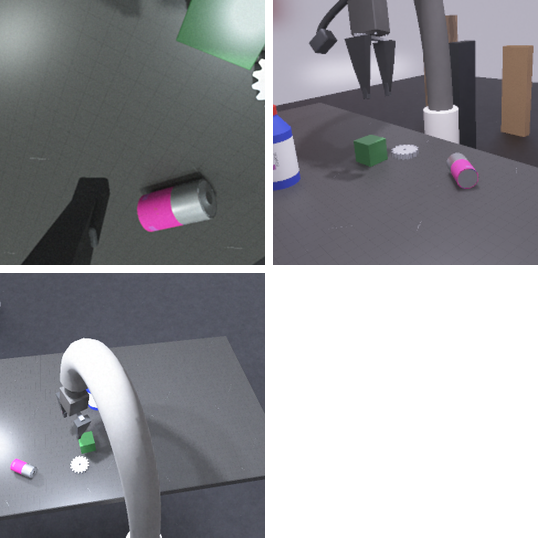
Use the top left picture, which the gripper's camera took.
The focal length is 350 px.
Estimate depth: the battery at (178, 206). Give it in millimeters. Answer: approximately 281 mm
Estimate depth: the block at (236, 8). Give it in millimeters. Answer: approximately 157 mm
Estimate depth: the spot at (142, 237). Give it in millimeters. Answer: approximately 375 mm
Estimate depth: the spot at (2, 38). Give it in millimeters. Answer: approximately 256 mm
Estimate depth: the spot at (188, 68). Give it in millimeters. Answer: approximately 231 mm
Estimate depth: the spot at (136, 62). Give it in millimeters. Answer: approximately 239 mm
